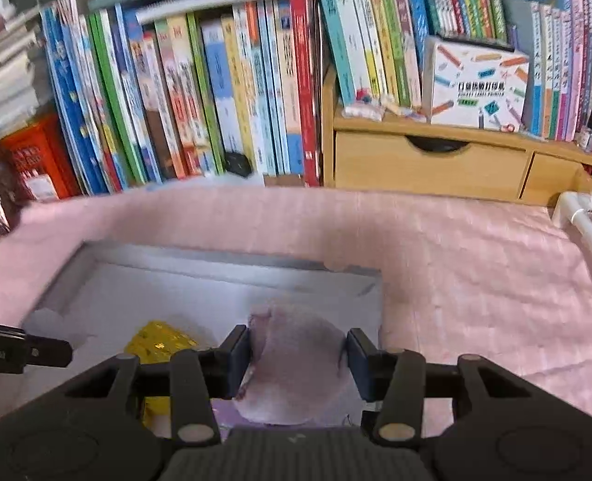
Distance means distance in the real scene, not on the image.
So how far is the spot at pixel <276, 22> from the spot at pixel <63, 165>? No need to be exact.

Roughly 0.36 meters

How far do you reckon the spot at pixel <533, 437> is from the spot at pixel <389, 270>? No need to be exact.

Roughly 0.26 meters

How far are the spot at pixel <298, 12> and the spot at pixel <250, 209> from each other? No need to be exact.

Roughly 0.23 meters

